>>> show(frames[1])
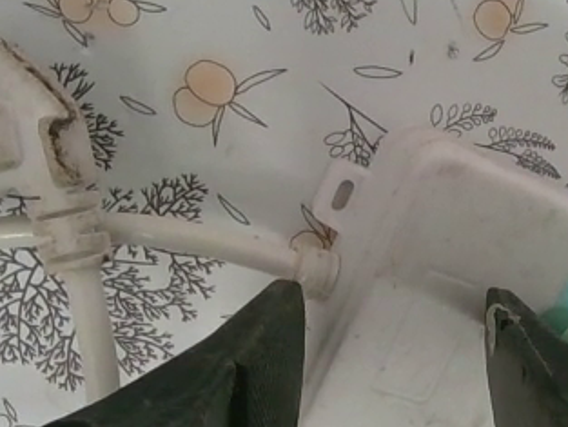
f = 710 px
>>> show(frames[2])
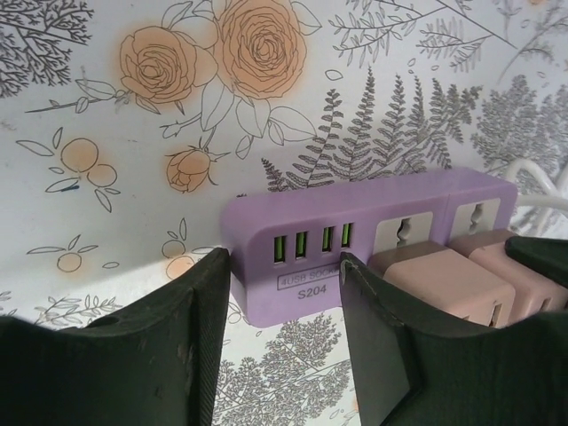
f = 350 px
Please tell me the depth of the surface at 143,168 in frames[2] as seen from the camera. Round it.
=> ~0.13 m.
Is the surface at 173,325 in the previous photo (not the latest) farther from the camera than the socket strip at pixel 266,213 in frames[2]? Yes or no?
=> Yes.
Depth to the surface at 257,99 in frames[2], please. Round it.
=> ~0.15 m.
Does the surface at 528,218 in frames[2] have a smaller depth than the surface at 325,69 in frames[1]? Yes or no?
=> No.
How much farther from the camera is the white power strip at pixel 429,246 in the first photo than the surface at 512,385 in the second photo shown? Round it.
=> 0.10 m.
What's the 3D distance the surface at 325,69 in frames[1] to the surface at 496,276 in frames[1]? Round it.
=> ~0.06 m.
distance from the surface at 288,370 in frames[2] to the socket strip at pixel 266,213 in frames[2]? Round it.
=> ~0.12 m.
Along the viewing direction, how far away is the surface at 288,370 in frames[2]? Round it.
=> ~0.21 m.
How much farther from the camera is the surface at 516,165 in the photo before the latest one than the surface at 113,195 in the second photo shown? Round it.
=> 0.04 m.
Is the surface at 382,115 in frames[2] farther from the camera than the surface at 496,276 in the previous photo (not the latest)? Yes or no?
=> Yes.
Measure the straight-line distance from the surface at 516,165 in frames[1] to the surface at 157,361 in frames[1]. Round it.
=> ~0.10 m.
